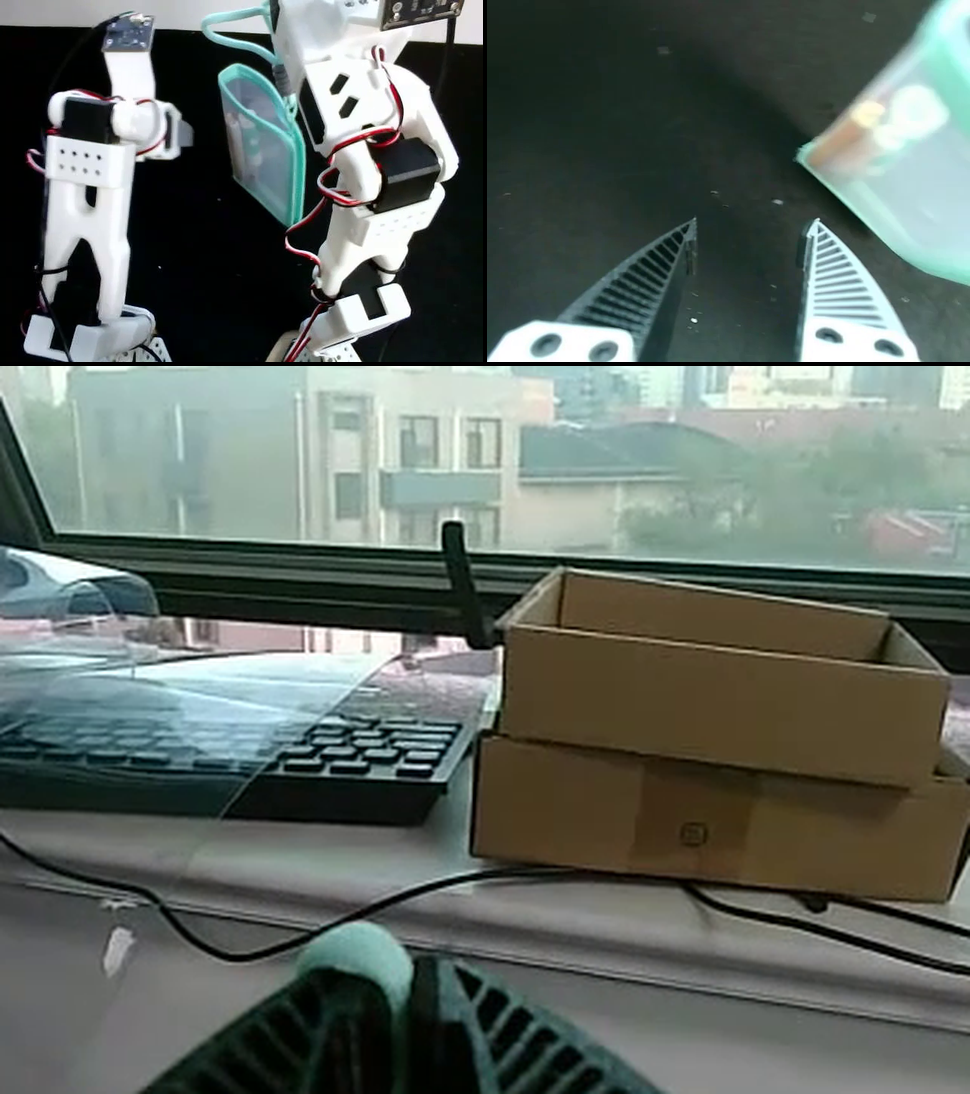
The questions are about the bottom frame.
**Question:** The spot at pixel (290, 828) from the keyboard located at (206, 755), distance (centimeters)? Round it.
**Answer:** It comes to 5 centimeters.

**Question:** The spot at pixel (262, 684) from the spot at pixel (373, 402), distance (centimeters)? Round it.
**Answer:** It comes to 24 centimeters.

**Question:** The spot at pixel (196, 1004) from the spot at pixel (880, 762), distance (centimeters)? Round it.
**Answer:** It comes to 26 centimeters.

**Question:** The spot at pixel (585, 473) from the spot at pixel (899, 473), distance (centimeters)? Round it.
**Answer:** It comes to 17 centimeters.

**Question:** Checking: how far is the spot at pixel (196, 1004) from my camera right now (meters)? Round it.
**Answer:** Close to 0.43 meters.

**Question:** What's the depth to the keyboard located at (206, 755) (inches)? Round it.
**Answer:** Roughly 18 inches from the viewpoint.

